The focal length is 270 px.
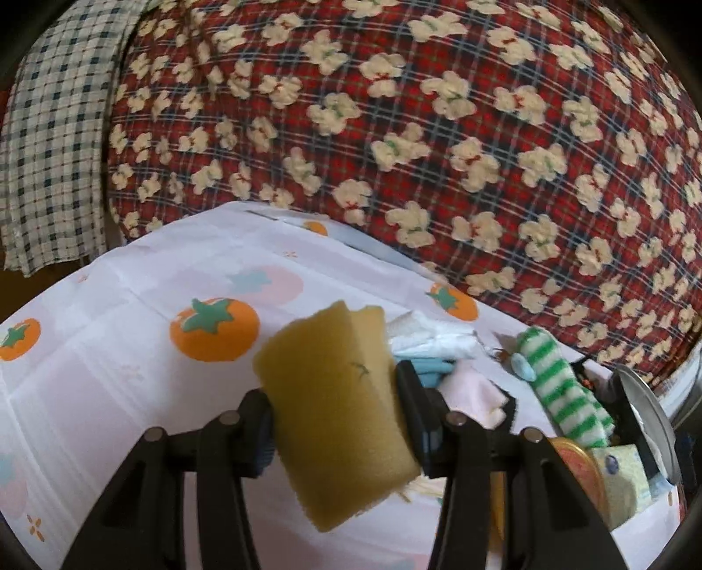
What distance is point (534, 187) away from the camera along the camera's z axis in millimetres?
278

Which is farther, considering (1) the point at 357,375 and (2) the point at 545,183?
(2) the point at 545,183

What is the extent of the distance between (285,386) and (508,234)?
0.373 m

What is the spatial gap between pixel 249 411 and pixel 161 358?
0.139 meters

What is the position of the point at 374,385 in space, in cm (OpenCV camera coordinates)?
(1.1, 2.9, 8.9)

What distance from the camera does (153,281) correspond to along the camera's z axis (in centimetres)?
23.2

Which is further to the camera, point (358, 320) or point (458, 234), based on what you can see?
point (458, 234)

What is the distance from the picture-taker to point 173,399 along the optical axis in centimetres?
15.0

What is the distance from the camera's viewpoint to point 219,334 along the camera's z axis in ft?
0.695

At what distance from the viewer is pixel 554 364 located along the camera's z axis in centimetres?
24.7

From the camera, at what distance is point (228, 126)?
400 millimetres

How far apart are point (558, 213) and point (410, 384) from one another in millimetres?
375

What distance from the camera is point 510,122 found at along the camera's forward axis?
0.804 feet

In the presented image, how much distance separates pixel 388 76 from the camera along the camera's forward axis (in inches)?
10.44

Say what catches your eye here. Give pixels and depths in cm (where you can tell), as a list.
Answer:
- folded pink cloth (476, 395): 17.2 cm
- fruit-print tablecloth (110, 373)

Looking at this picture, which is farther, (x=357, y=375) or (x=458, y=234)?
(x=458, y=234)

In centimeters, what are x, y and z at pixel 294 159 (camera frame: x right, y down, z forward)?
(-7.9, -22.7, 38.5)

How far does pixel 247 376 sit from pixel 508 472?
178 mm
